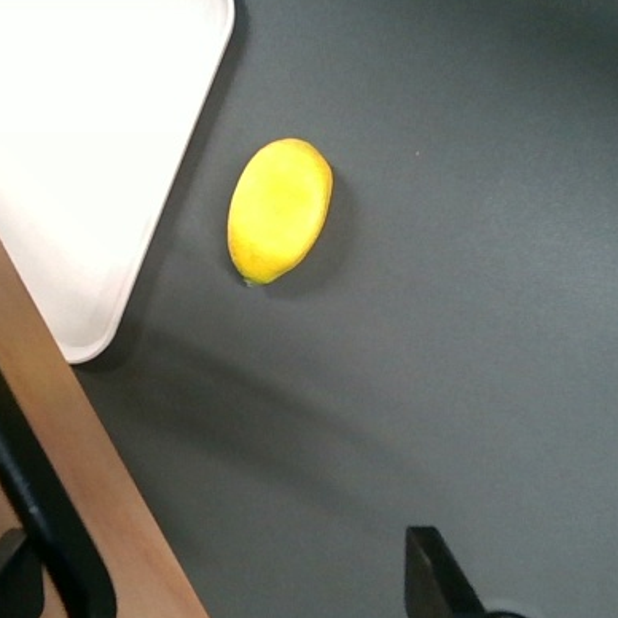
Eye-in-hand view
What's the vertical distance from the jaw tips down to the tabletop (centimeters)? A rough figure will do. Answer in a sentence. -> To bring its tips level with the tabletop, the hand must descend 24 cm.
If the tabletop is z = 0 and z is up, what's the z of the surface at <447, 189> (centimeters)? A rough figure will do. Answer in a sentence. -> The surface at <447, 189> is 0 cm above the tabletop.
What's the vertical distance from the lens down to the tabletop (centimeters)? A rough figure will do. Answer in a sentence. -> The camera is 39 cm above the tabletop.
